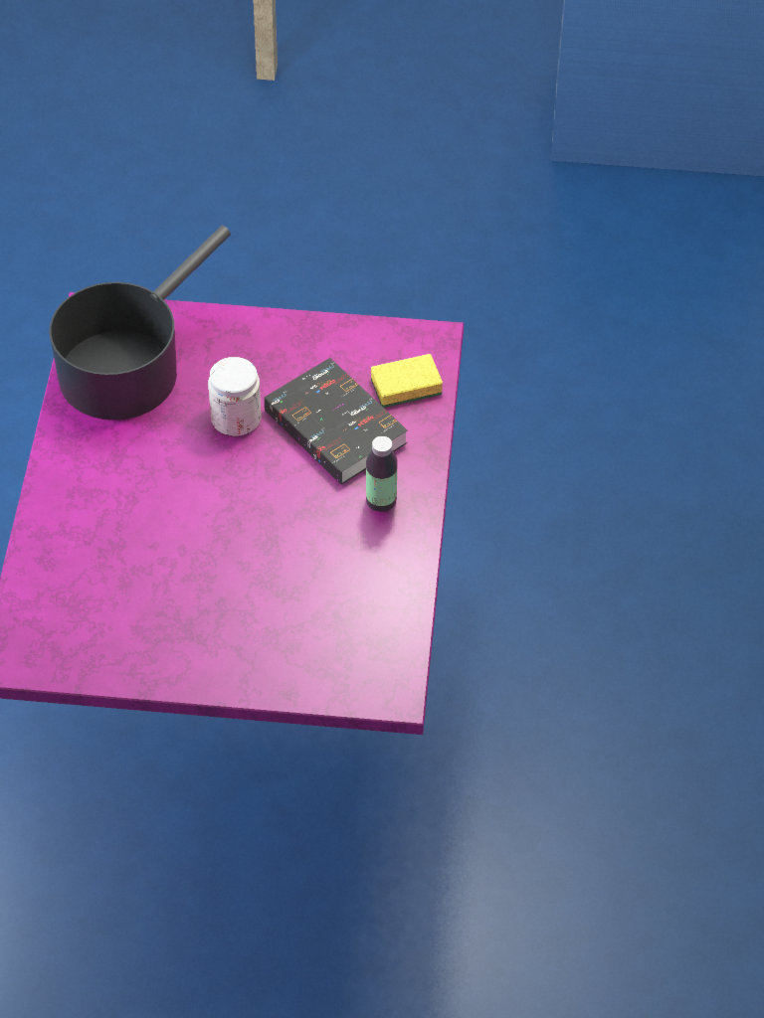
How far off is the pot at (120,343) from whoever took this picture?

12.7 feet

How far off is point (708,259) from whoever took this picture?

16.4 feet

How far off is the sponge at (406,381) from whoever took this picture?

12.5 feet

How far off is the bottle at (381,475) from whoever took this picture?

11.8 feet

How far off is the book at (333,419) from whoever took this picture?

12.3 feet

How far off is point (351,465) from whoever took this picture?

12.1 feet

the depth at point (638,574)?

14.7 feet

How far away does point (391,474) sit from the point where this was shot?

11.8 feet

